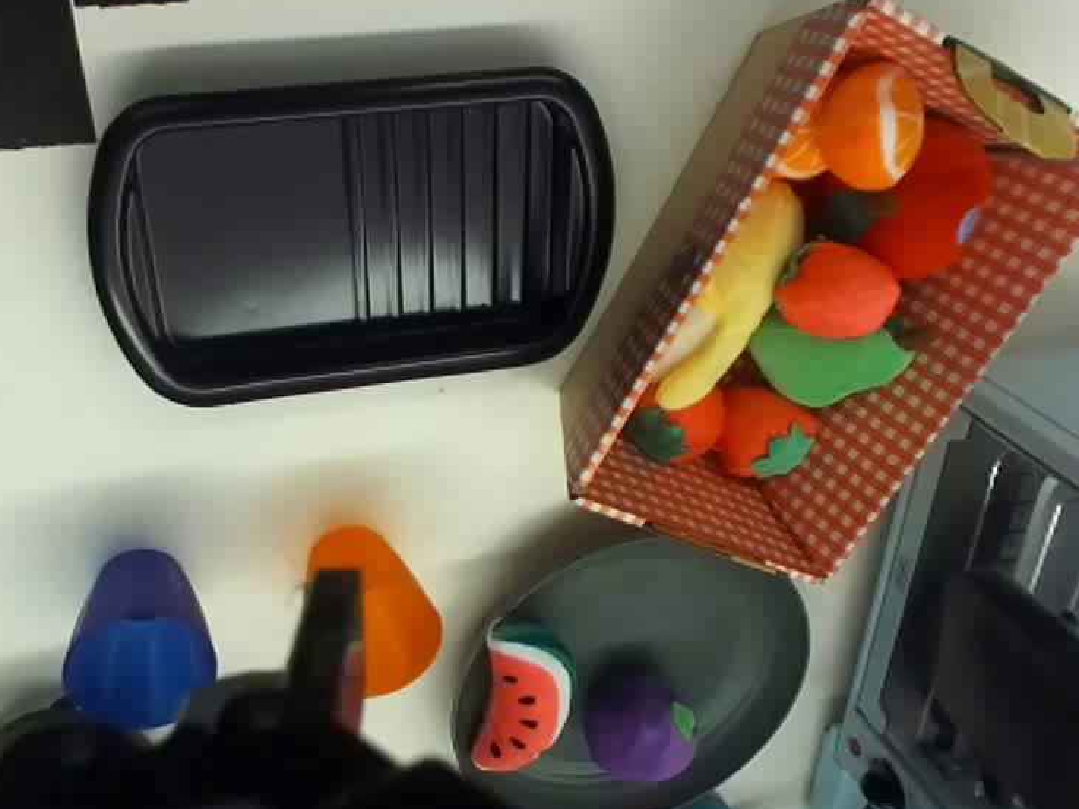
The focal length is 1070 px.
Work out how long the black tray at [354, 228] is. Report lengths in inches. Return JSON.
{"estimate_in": 10.0}

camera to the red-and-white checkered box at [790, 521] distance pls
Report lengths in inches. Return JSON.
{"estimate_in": 24.9}

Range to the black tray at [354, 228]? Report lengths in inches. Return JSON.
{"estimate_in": 21.6}

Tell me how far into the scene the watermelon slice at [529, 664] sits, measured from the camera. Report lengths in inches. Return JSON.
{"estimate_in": 25.4}

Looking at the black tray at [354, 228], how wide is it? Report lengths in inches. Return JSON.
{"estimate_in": 5.9}

